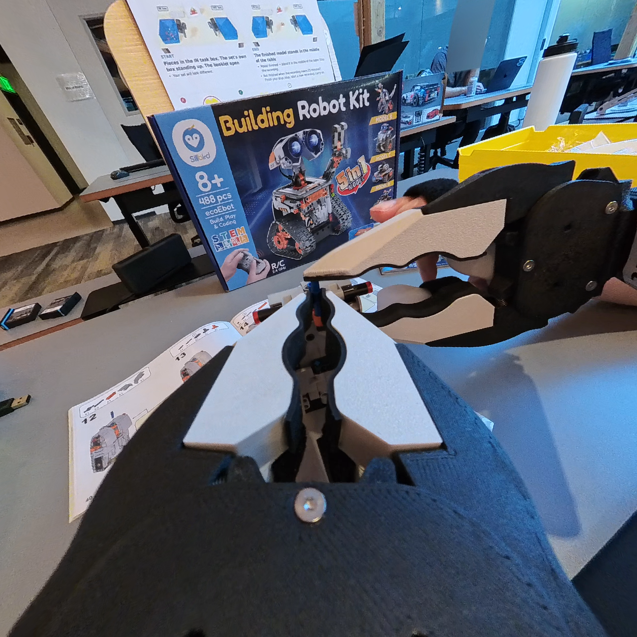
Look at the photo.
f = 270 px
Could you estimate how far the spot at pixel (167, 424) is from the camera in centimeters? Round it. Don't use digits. seven centimetres
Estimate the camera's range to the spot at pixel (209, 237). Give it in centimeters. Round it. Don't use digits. thirty-six centimetres
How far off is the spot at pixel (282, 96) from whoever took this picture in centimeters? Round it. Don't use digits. thirty-one centimetres
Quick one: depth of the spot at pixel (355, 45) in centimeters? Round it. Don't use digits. three hundred thirty-two centimetres
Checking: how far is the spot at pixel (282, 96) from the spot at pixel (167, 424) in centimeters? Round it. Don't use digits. thirty-eight centimetres
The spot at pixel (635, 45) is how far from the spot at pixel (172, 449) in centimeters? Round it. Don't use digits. seven hundred centimetres
